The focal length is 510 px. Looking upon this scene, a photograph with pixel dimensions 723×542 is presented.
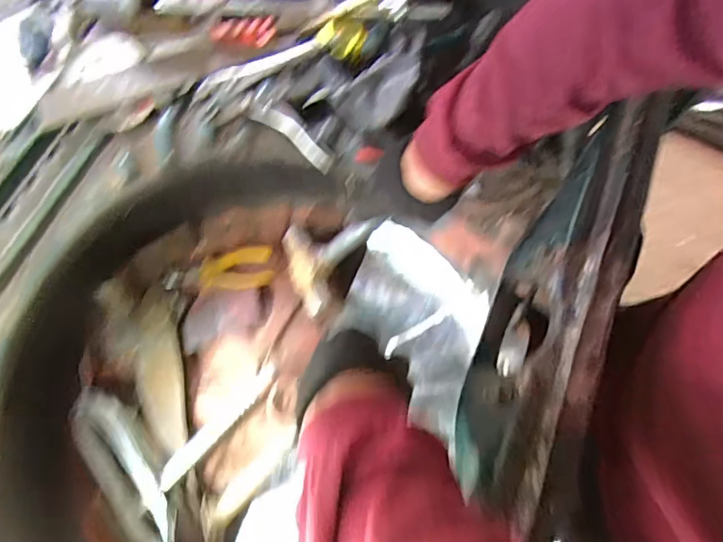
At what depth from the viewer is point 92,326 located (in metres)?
0.694

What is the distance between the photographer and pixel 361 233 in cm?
64.6

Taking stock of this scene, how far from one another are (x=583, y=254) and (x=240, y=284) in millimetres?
506

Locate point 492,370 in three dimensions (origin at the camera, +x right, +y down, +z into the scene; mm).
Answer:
(90, 68, 374)

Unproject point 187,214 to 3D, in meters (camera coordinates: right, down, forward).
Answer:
(-0.261, -0.086, 0.742)

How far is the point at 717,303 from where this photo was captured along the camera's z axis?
1.152ft

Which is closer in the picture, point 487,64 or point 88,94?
point 487,64

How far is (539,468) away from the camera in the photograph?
1.045ft

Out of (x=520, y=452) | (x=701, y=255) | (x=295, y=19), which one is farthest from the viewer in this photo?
(x=701, y=255)

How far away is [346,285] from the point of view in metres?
0.746

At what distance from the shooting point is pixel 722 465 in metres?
0.329

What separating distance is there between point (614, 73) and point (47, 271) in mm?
663

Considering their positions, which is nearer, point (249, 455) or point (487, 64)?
point (487, 64)

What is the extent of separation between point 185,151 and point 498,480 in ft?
1.843

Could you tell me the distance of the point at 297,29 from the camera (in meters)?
0.711

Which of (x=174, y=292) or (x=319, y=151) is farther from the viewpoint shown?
(x=174, y=292)

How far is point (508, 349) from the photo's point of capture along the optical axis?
392 mm

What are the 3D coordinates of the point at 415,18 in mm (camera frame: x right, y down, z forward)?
(73, -346, 690)

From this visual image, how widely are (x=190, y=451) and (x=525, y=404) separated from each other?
0.460 m

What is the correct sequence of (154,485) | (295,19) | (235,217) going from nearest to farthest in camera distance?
(154,485), (295,19), (235,217)

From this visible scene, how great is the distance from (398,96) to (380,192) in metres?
0.184

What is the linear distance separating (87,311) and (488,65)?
1.956ft

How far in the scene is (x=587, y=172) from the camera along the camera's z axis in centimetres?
39.6
